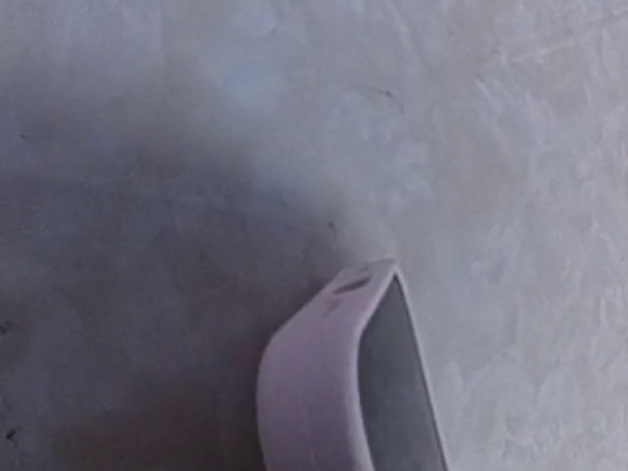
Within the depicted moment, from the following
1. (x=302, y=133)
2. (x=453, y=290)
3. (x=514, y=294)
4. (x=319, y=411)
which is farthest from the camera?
(x=514, y=294)

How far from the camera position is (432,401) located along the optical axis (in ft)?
0.515

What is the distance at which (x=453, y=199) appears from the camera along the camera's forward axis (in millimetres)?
174

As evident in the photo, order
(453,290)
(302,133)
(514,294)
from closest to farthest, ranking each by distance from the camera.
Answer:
(302,133) < (453,290) < (514,294)

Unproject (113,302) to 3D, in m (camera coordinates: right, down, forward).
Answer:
(-0.032, 0.011, 0.105)

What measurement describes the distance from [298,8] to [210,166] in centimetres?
4.4

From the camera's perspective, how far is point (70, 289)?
10.0 cm

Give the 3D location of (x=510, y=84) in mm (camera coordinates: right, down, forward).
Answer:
(60, -47, 204)

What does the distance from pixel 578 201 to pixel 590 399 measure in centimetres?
6.9

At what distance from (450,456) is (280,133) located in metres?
0.087

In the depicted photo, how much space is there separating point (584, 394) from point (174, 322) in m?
0.157

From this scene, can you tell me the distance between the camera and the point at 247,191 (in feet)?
0.417

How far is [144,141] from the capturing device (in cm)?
11.3

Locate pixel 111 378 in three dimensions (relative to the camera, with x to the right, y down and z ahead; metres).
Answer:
(-0.032, 0.022, 0.103)

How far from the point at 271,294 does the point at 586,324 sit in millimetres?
139

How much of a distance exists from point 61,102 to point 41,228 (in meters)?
0.020

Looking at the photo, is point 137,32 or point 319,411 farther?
point 137,32

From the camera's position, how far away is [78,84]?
4.13 inches

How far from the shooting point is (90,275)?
10.3cm

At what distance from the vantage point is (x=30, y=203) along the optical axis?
97 millimetres

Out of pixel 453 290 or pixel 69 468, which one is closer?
pixel 69 468

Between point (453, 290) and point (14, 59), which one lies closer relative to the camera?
point (14, 59)

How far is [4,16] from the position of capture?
9.6cm
